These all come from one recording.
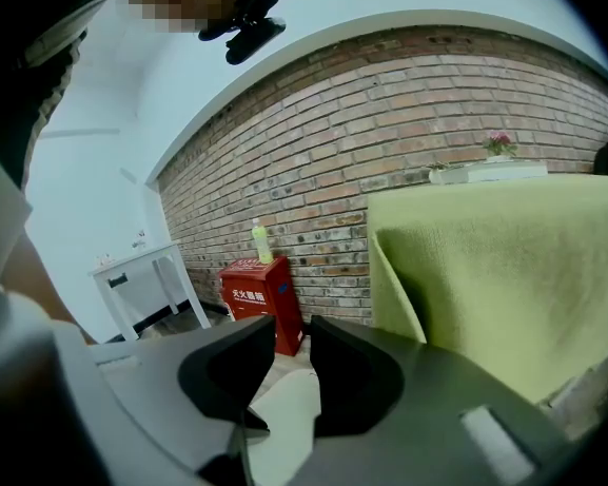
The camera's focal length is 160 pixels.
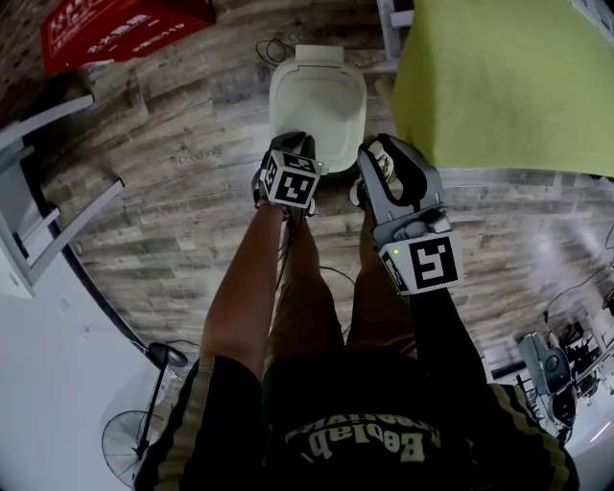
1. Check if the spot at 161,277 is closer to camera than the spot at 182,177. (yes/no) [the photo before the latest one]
no
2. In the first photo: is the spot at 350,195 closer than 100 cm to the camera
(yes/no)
yes
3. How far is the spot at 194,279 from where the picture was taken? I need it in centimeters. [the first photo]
135.1 cm
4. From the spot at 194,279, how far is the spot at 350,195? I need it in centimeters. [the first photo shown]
156.8 cm
